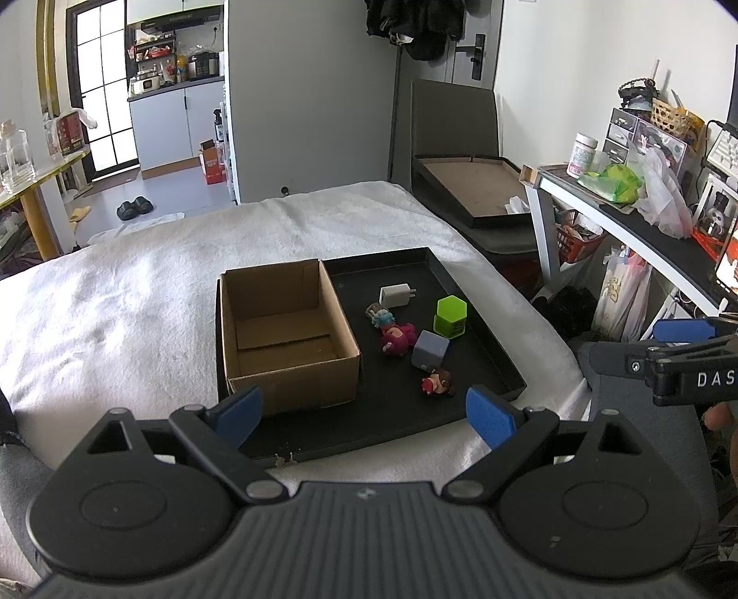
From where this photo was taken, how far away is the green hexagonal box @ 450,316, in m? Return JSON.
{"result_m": 0.494}
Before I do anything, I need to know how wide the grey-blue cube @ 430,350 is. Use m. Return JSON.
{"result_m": 0.043}
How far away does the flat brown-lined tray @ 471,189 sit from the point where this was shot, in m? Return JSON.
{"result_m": 0.947}
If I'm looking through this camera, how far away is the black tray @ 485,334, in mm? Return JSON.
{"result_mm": 509}
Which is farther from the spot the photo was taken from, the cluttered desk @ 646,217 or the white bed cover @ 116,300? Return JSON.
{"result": "white bed cover"}
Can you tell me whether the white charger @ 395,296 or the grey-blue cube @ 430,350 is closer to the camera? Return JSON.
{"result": "grey-blue cube"}
